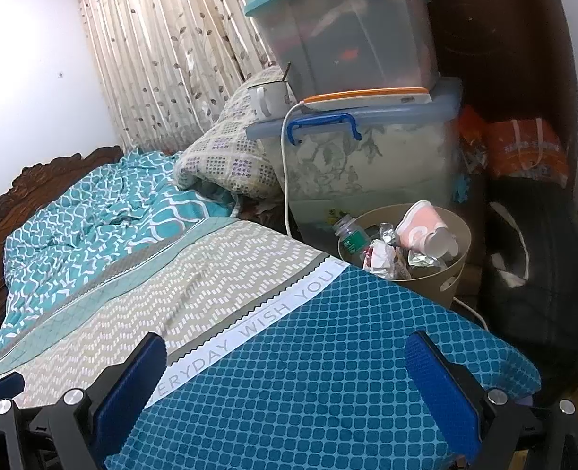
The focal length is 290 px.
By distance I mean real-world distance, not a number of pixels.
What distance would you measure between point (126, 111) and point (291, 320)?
2.430 meters

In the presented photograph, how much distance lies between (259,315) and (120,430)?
0.298 metres

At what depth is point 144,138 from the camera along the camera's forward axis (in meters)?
2.069

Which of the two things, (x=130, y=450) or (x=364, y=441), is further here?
(x=130, y=450)

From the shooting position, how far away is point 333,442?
0.192 m

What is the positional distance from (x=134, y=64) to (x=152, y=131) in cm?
56.8

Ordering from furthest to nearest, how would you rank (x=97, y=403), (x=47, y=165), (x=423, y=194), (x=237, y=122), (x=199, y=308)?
(x=47, y=165)
(x=237, y=122)
(x=423, y=194)
(x=199, y=308)
(x=97, y=403)

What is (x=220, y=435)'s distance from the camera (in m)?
0.221

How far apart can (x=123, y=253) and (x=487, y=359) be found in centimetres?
84.2

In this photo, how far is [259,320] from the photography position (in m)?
0.351

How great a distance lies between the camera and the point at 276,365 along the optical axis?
0.282 metres

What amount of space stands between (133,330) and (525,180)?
3.939 feet

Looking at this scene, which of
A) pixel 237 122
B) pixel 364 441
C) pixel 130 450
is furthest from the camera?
pixel 237 122

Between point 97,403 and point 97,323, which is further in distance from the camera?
point 97,323

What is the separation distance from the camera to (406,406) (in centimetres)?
20.0

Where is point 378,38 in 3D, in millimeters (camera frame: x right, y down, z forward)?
(171, -382, 449)

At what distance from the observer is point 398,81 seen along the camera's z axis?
48.9 centimetres

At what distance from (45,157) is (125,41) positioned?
1094 mm

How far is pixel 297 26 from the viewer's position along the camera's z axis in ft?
1.651

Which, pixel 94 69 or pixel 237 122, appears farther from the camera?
pixel 94 69

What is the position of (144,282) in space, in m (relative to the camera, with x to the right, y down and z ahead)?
(-0.301, 0.096, 0.550)

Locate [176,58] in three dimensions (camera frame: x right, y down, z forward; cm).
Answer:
(-66.0, -107.7, 142.9)

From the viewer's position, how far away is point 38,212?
159.0cm
